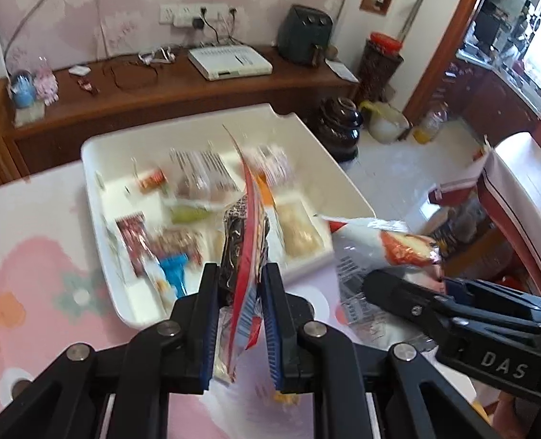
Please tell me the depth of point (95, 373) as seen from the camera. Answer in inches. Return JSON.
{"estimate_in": 2.3}
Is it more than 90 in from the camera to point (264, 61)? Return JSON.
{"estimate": false}
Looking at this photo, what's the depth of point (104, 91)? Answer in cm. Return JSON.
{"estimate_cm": 89.5}
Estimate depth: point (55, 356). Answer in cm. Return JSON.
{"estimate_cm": 23.5}
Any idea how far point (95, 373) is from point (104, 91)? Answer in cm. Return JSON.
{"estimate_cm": 113.3}
